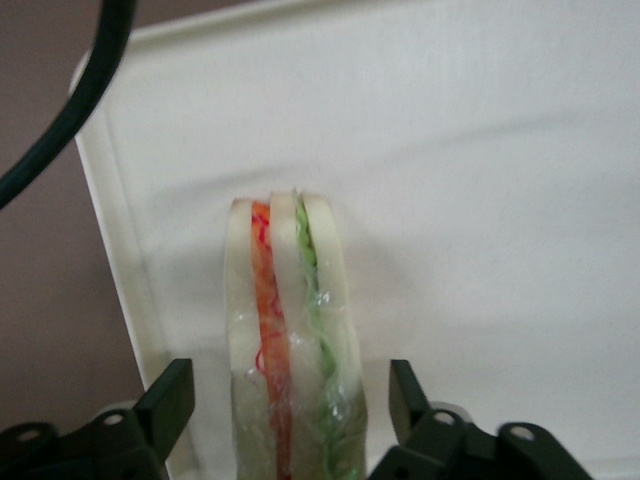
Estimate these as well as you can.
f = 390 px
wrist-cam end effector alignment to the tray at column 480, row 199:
right by 3.5 inches, up by 2.7 inches
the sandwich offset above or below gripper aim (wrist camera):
up by 0.8 inches
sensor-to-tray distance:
7.3 inches
